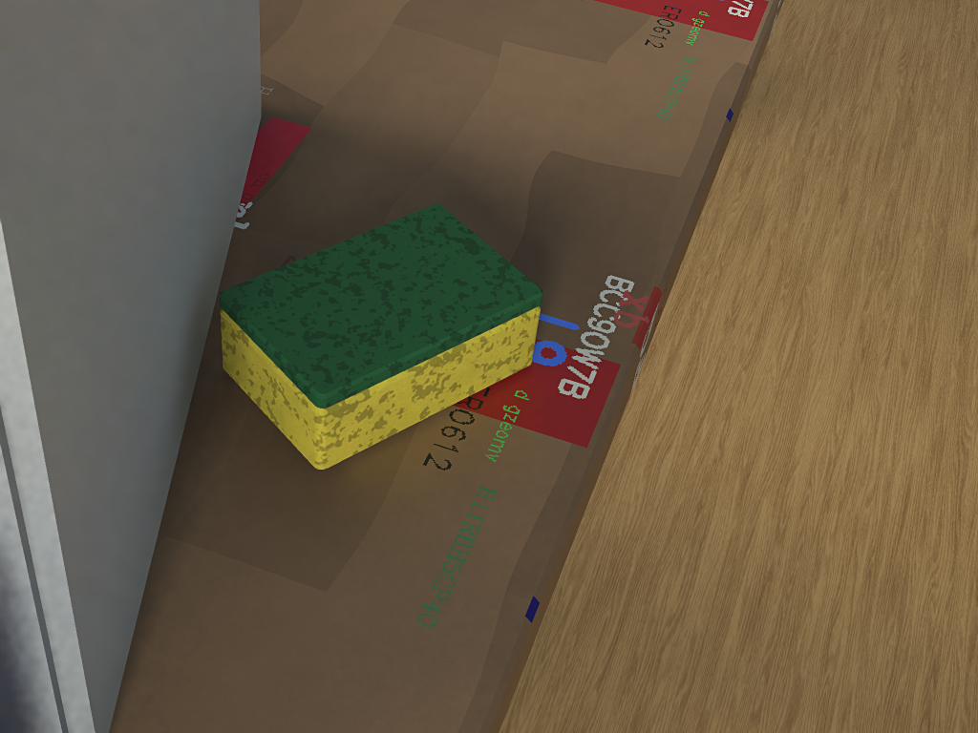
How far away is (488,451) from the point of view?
43.0cm

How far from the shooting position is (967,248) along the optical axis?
210.5 cm

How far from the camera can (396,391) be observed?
1.365 feet

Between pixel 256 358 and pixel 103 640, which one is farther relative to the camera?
pixel 256 358

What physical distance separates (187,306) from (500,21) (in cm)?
27.5

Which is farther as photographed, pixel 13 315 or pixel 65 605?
pixel 65 605

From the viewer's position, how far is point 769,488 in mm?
1696

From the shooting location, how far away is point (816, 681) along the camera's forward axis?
1493 millimetres

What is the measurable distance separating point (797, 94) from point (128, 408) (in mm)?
2200

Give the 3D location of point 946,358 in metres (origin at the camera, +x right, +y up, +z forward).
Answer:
(0.642, 0.011, 1.911)

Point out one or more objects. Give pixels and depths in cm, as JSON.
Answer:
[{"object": "sponge", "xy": [377, 332], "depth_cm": 41.6}]

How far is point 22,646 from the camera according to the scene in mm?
300

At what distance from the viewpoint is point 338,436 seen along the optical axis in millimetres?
410

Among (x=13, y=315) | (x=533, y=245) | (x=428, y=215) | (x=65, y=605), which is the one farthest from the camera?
(x=533, y=245)

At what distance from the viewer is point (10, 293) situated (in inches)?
9.21

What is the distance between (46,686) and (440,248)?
19.7 centimetres

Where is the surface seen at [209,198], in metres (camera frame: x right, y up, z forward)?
(-0.090, 0.054, 0.437)

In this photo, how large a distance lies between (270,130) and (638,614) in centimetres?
108.8
